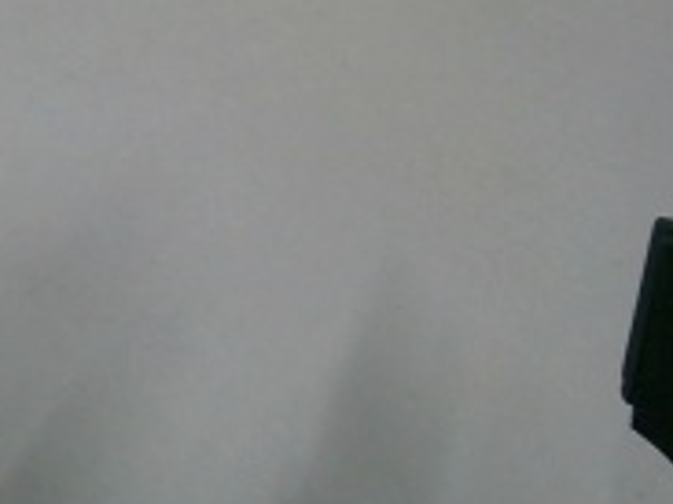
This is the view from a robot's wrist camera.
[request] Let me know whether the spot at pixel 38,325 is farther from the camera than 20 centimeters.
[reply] No
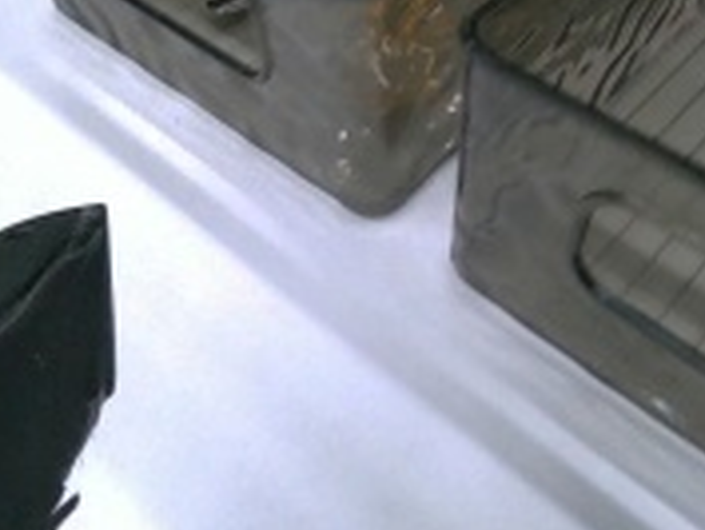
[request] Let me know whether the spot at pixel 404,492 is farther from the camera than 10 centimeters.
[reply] Yes
